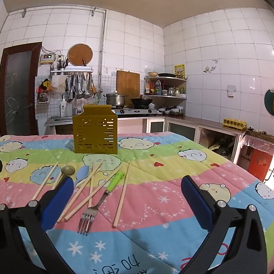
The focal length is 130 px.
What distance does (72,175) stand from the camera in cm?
28.1

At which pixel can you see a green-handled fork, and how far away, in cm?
(105, 193), 22.8 cm

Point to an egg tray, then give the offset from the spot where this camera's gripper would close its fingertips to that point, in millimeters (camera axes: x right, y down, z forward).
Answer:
(233, 122), offset (1179, -212, 1103)

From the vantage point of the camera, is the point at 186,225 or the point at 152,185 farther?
the point at 152,185

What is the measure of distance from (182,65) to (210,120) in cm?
111.2

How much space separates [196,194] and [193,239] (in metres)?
0.122

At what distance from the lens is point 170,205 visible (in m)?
0.202

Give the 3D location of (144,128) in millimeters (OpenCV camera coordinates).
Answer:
(96, -107, 1707)

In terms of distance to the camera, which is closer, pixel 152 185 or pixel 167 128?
pixel 152 185

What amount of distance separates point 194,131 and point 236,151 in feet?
1.892

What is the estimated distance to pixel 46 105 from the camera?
1395 mm

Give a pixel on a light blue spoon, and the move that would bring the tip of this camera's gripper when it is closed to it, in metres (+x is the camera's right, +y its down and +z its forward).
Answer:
(82, 173), offset (-0.119, 0.049, 0.154)

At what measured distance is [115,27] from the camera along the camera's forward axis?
5.239ft

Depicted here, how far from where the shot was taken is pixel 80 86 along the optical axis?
152.9cm

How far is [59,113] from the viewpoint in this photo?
152.2cm

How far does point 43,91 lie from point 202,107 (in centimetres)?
230.5

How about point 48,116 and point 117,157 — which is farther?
point 48,116

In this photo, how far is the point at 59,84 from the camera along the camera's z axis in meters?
1.296

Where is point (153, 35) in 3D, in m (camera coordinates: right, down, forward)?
(0.380, -2.055, 2.039)

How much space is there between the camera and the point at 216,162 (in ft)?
1.098
